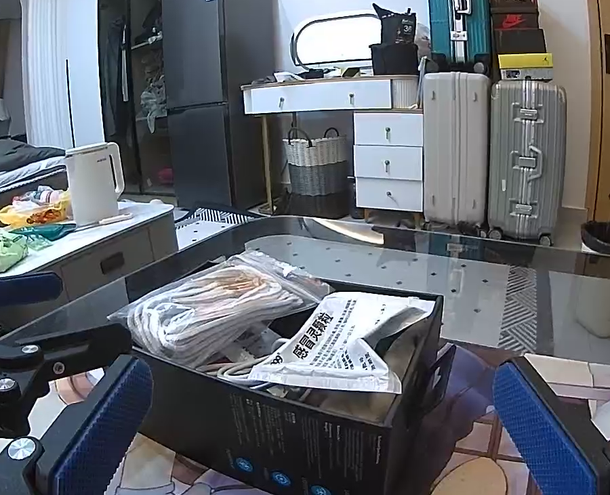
Find the difference in distance from the camera, pixel (105, 106) versus the white printed pouch at (345, 342).
A) 8.6 feet B) 14.8 feet
A)

Kindly provide the distance between pixel (34, 23) and the white printed pouch at (345, 342).
A) 23.9 feet B) 7.2 feet C) 13.2 feet
C)

Is pixel (34, 23) nearer the camera than the black open box at (304, 447) is?
A) Yes B) No
B)

Answer this for the image: pixel (156, 162) closer to the camera than pixel (578, 68)?
A) Yes B) No
B)

Please tell me the depth of pixel (362, 419) as seen from the camera.
A) 1.3 feet B) 0.3 feet C) 0.5 feet D) 0.8 feet
C)

Is pixel (470, 55) farther from the camera than pixel (312, 189), or is it the other way around?
A) pixel (470, 55) B) pixel (312, 189)
B)

